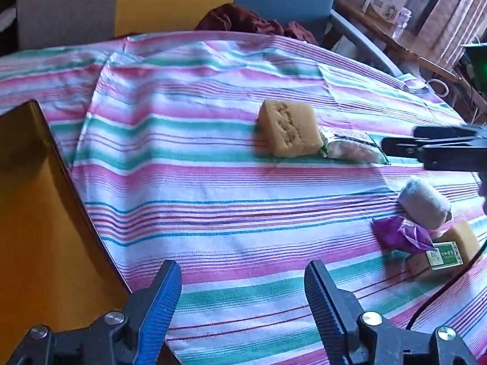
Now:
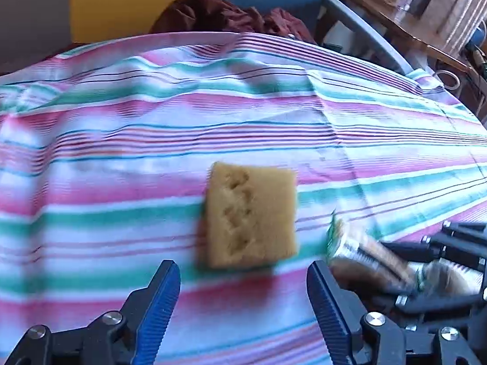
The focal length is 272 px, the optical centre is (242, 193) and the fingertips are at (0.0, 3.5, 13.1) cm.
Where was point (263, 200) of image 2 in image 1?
[298, 118]
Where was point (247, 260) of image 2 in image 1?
[296, 147]
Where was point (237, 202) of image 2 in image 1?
[284, 118]
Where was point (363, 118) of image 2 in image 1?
[357, 98]
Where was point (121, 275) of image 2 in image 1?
[209, 154]
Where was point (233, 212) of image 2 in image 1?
[282, 123]
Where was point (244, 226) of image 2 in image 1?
[291, 129]
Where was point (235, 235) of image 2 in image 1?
[287, 133]
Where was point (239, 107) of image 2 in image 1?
[273, 80]
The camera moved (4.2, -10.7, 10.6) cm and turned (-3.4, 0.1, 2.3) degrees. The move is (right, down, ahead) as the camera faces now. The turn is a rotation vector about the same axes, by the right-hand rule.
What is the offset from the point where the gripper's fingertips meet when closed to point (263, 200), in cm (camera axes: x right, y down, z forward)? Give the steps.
In image 1: (298, 118)
Lens distortion: small
Corrected for the turn = (298, 118) rotated by (3.4, -0.1, -2.3) degrees = (295, 98)
Parallax in y = 98 - 200 = -102 px
Pixels from centre = 98 - 193 = -95 px
Depth = (focal length · move down - pixels from centre · move ahead) / parallax = (272 · (-10.7) - (-95) · 10.6) / (-102) = (-2910.4 - (-1007)) / (-102) = -1903.4 / (-102) = 18.7 cm
Right of the camera = (x - centre x) · depth / focal length = (263 - 242) · 18.7 / 272 = 1.4 cm
Down from the camera = (y - centre y) · depth / focal length = (200 - 193) · 18.7 / 272 = 0.5 cm
Offset = (right, down, depth) - fingertips = (1.4, 0.5, 18.7) - (0.0, 3.5, 13.1) = (1.4, -3.0, 5.6) cm
Between the fingers? no
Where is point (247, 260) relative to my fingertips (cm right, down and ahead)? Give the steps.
In image 1: (296, 147)
Lens distortion: small
Corrected for the turn = (296, 147) rotated by (3.4, -0.1, -2.3) degrees = (294, 128)
Parallax in y = 128 - 260 = -132 px
Pixels from centre = 128 - 193 = -65 px
Depth = (focal length · move down - pixels from centre · move ahead) / parallax = (272 · (-10.7) - (-65) · 10.6) / (-132) = (-2910.4 - (-689)) / (-132) = -2221.4 / (-132) = 16.8 cm
Right of the camera = (x - centre x) · depth / focal length = (247 - 242) · 16.8 / 272 = 0.3 cm
Down from the camera = (y - centre y) · depth / focal length = (260 - 193) · 16.8 / 272 = 4.1 cm
Offset = (right, down, depth) - fingertips = (0.3, 4.1, 16.8) - (0.0, 3.5, 13.1) = (0.3, 0.6, 3.7) cm
Between the fingers? no
